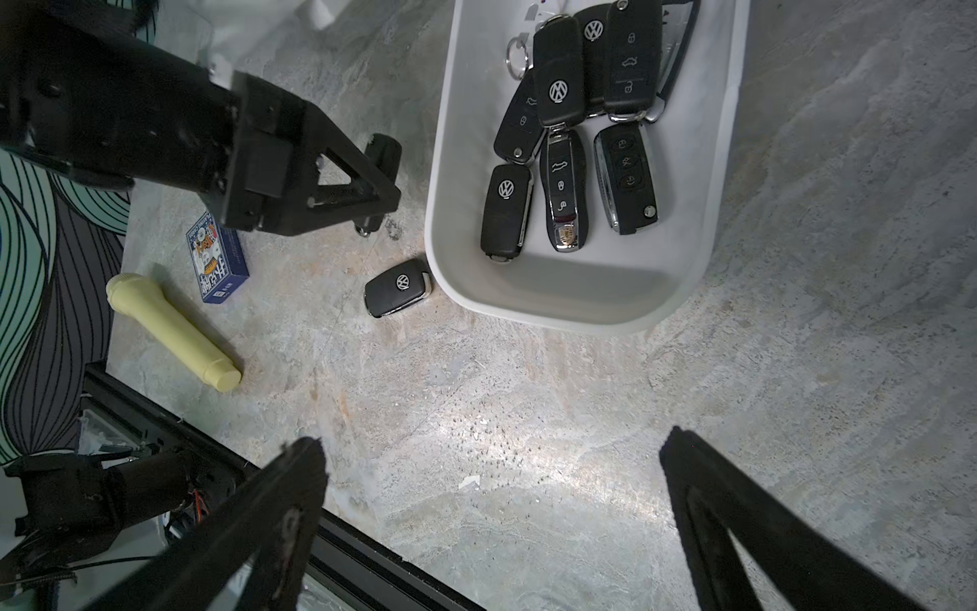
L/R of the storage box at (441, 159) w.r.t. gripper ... Left.
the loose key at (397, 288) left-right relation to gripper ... Left.
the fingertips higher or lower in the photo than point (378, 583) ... Higher.
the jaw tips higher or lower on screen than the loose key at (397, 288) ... Lower.
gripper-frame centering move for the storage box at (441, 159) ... Left 0.037 m, up 0.065 m.
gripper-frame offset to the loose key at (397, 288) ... Left 0.086 m, down 0.036 m, forward 0.211 m.
